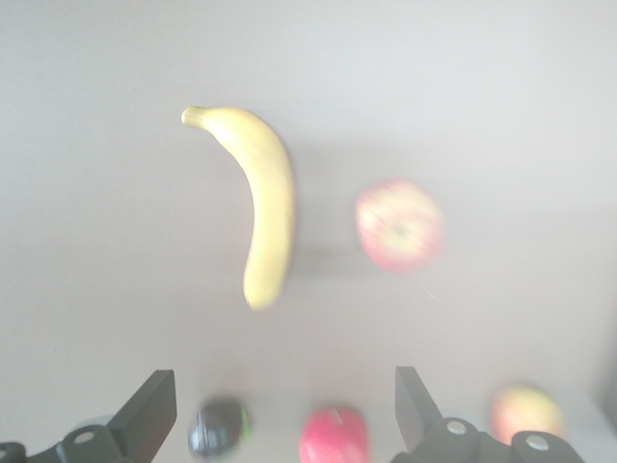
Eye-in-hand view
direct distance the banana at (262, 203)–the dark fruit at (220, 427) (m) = 0.249
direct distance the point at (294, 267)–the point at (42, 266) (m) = 0.271
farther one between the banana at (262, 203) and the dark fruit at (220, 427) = dark fruit
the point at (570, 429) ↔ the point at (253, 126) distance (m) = 0.454
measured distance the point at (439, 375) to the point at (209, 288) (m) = 0.258
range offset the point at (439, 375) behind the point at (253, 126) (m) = 0.090
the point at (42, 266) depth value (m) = 0.394
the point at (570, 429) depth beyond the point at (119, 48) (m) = 0.089
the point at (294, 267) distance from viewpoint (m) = 0.368
